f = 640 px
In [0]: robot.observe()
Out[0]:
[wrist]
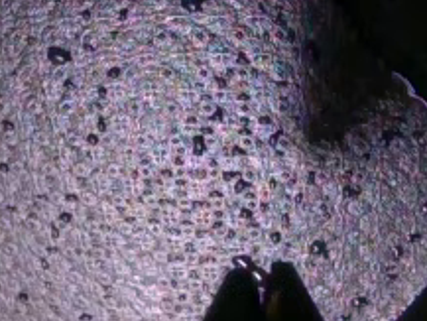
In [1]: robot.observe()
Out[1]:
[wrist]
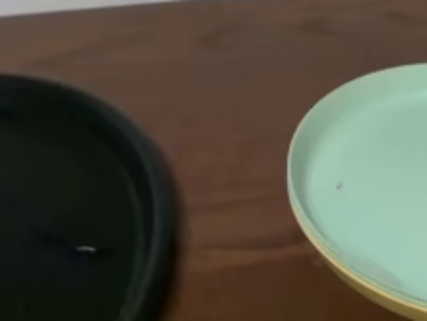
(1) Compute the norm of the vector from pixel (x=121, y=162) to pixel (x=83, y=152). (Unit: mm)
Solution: 34 mm.
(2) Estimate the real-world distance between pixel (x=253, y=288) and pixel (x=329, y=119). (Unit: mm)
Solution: 119 mm.
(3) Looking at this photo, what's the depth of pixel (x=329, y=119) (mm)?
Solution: 384 mm.
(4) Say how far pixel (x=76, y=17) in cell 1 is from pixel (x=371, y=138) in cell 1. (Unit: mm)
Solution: 334 mm.
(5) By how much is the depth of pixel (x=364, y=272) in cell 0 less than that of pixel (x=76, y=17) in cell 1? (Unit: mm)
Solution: 480 mm.
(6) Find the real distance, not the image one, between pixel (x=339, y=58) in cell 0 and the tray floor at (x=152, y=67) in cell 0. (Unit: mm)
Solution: 31 mm.
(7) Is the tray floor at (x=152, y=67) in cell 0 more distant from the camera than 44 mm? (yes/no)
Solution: Yes.
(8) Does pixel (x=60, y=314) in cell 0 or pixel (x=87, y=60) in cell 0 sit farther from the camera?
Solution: Pixel (x=60, y=314) in cell 0.
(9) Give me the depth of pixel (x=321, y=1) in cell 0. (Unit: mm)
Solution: 96 mm.
